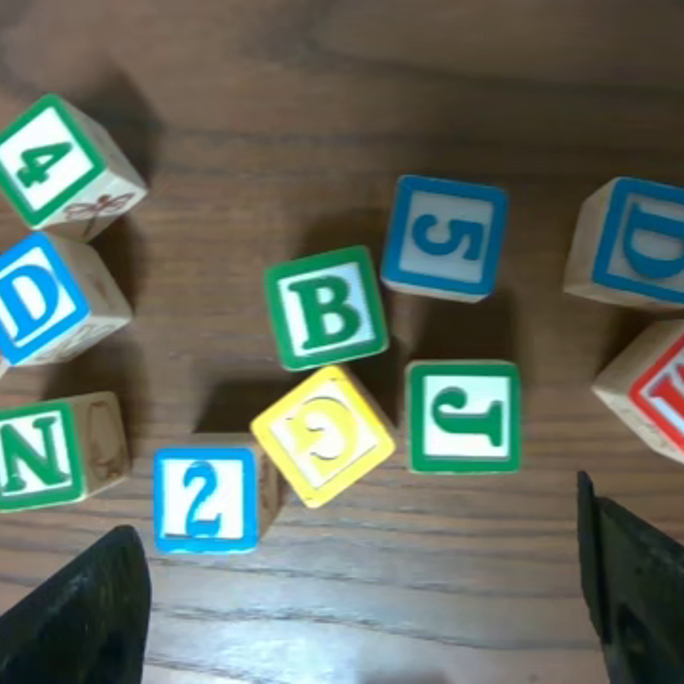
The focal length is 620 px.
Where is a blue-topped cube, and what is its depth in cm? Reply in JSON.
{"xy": [451, 215], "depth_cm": 16.9}
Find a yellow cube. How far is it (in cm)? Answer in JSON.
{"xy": [320, 430], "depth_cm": 17.2}
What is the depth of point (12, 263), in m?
0.180
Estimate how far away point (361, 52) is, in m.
0.203
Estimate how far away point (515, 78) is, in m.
0.199
